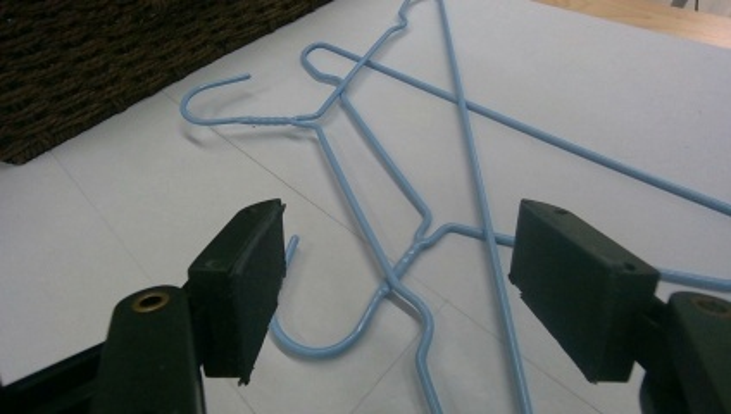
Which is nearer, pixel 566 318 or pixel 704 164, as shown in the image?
pixel 566 318

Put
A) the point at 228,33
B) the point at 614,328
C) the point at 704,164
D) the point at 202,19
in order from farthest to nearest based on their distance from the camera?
the point at 228,33 → the point at 202,19 → the point at 704,164 → the point at 614,328

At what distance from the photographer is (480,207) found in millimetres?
210

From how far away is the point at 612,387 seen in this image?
0.490 feet

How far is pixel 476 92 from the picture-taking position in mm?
274

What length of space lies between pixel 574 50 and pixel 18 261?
40.6cm

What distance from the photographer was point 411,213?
21.2cm

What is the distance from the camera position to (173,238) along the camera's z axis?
0.707ft

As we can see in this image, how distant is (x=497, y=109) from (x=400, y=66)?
8.9 centimetres

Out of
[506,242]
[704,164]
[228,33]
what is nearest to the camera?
[506,242]

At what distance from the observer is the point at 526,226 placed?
0.095m

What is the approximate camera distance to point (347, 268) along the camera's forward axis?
194mm

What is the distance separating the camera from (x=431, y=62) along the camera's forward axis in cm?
30.2

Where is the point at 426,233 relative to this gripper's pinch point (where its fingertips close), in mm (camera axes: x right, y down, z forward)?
(25, 8, 91)

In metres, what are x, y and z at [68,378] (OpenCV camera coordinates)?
(-0.047, 0.027, 0.059)

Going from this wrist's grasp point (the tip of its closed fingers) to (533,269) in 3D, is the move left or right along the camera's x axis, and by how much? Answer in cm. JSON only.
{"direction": "right", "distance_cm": 3.3}

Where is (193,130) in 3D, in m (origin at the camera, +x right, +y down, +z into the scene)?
(-0.126, -0.056, 0.276)

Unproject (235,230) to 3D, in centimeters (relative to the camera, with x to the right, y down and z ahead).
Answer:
(-2.9, 0.5, 8.4)

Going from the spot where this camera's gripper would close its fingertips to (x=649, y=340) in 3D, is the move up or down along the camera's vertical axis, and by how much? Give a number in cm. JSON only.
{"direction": "down", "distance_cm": 1.7}

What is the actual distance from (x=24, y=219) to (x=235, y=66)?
188 millimetres

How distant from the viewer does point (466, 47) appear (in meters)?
0.311

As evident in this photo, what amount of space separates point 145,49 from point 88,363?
29.9 centimetres

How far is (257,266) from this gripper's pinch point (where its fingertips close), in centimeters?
4.6

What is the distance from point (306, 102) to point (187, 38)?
0.394ft

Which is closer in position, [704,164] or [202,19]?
[704,164]

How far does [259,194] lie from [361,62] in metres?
0.145

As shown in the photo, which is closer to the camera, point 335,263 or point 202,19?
point 335,263
